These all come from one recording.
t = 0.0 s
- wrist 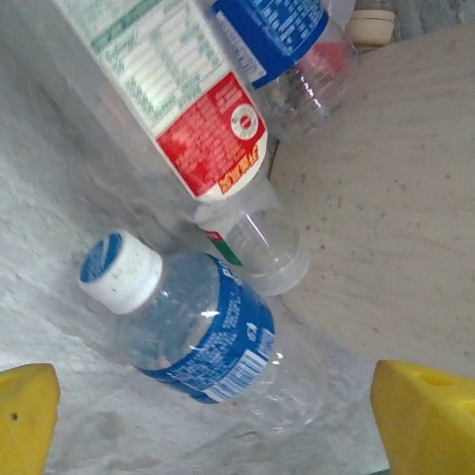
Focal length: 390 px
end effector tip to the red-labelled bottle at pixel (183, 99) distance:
9.5 cm
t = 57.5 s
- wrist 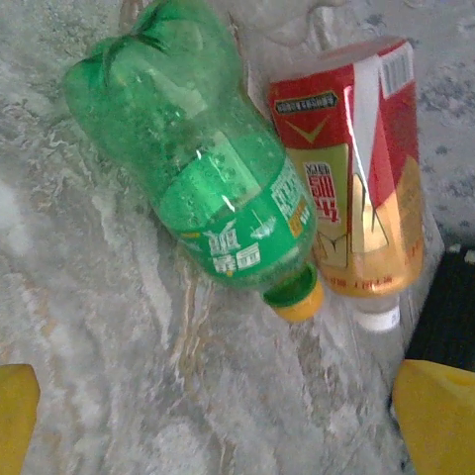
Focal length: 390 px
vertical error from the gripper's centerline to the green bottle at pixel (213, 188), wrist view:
2.7 cm up
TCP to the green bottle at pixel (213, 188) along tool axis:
6.6 cm
